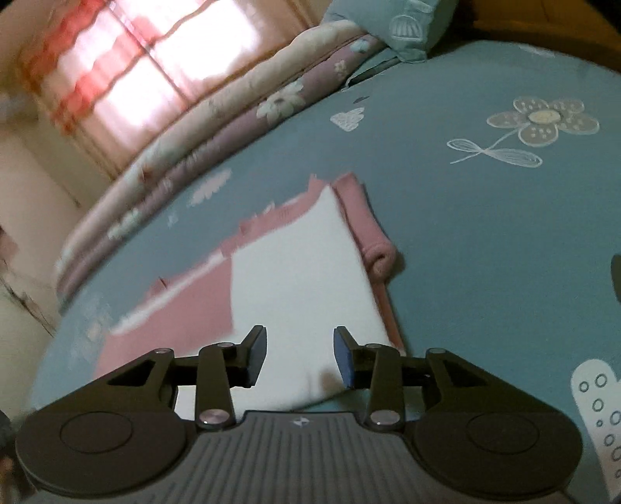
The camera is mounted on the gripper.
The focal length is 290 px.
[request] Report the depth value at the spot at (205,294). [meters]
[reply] 0.327
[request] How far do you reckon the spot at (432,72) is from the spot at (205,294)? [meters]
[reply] 0.629
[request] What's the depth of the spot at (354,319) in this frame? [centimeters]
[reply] 19.2
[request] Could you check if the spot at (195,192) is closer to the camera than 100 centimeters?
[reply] yes
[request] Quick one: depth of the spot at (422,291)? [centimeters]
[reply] 20.1
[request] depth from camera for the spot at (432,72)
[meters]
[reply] 0.481
